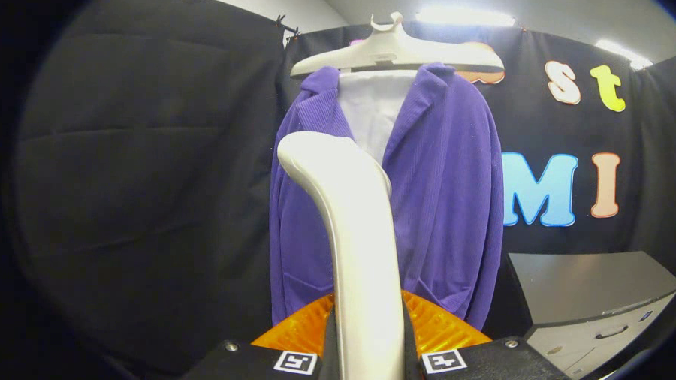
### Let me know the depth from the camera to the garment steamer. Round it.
0.10 m

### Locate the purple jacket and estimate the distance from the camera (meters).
x=453, y=206, 0.31 m

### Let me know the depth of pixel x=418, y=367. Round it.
0.06 m

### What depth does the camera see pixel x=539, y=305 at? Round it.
0.27 m

